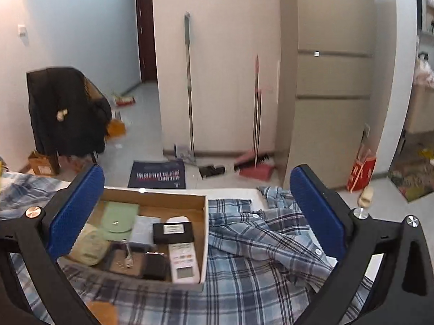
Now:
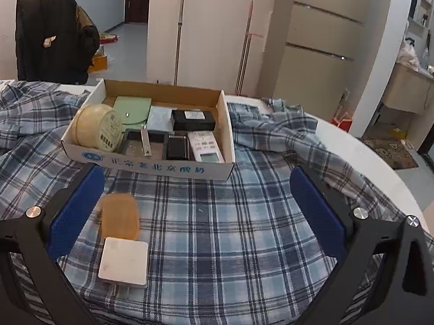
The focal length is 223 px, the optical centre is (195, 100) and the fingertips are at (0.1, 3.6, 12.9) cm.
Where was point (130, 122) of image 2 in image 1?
[117, 231]
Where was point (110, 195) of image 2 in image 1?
[95, 301]
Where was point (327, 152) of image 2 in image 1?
[309, 261]
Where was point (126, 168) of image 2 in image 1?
[111, 277]
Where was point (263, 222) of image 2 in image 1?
out of view
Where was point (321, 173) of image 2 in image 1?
[305, 278]
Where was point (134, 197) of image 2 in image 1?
[115, 305]
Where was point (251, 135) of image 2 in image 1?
[235, 242]
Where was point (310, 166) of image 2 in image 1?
[293, 273]
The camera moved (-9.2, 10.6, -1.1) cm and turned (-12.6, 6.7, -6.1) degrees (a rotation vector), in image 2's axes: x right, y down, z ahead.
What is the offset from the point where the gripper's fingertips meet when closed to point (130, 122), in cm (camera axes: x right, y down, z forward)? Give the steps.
Match in image 1: (117, 231)
Lens distortion: too large to triangulate
Depth by eye ~ 37.2 cm
Right of the camera ~ -11.2 cm
Down from the camera ~ 3.7 cm
From the fingertips = (right, down, depth) - fingertips = (-11.2, 3.7, 37.2) - (0.1, 3.6, 12.9) = (-11.3, 0.1, 24.3) cm
Is that point where the fingertips would close? no
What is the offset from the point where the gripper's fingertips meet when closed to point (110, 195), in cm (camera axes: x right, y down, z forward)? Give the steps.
Match in image 1: (95, 301)
Lens distortion: too large to triangulate
Depth by eye ~ 23.6 cm
Right of the camera ~ -10.1 cm
Down from the camera ~ 11.3 cm
From the fingertips = (right, down, depth) - fingertips = (-10.1, 11.3, 23.6) - (0.1, 3.6, 12.9) = (-10.2, 7.7, 10.7) cm
Is that point where the fingertips would close? no
